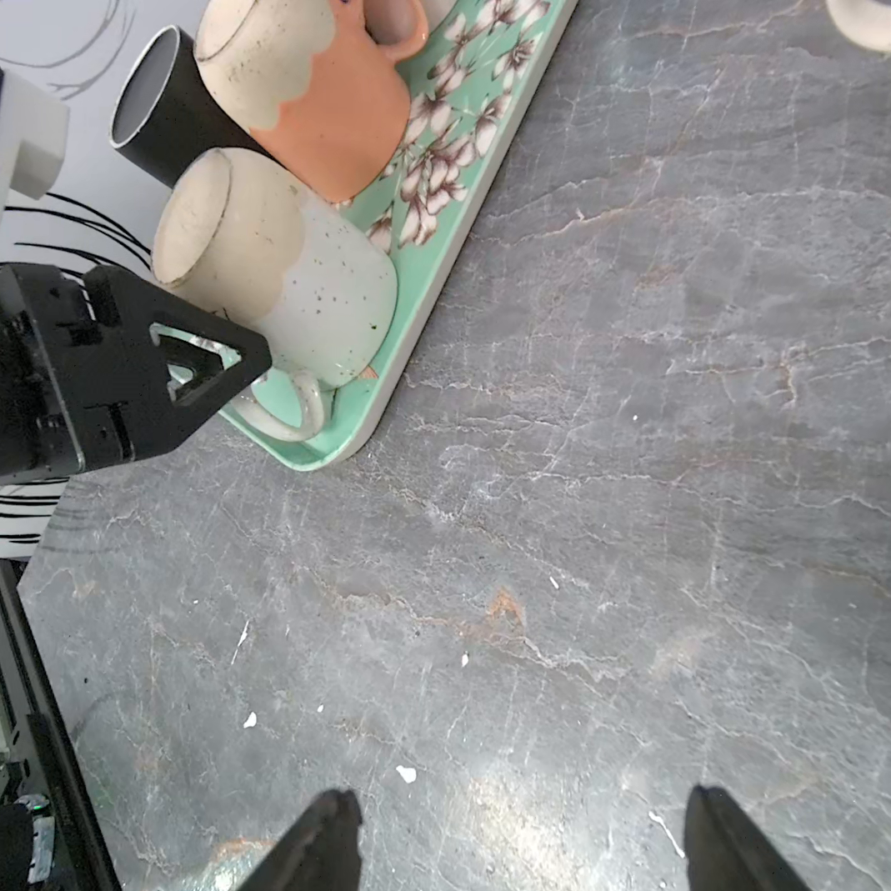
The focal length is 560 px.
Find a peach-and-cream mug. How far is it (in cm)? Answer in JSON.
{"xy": [297, 71], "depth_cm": 29.9}
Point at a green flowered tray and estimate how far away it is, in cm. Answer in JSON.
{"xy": [475, 71], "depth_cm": 32.9}
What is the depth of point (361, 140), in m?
0.336
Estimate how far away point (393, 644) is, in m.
0.267
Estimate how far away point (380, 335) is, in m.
0.313
